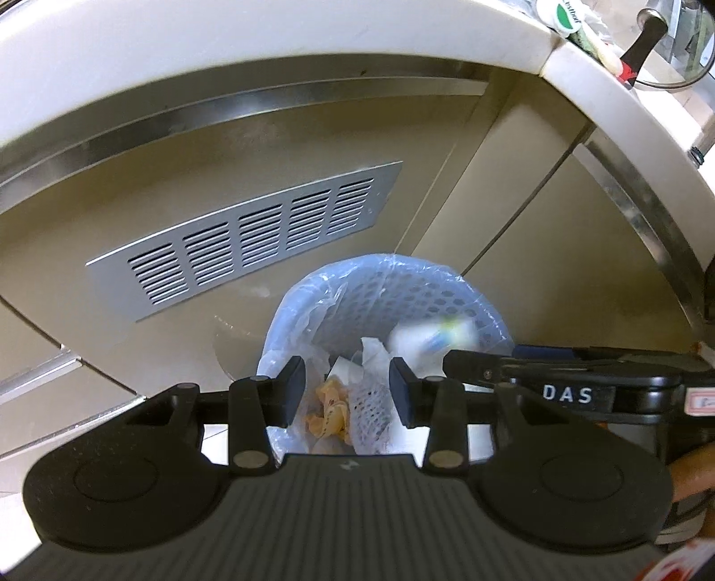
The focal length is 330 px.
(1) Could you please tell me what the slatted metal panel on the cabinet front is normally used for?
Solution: Letting air through
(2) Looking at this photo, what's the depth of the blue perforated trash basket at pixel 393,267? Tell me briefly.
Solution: It's 12.8 inches away.
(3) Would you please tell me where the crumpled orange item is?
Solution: The crumpled orange item is in the blue basket.
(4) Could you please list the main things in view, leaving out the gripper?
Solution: Basket, crumpled litter, vent grille, cabinets, countertop
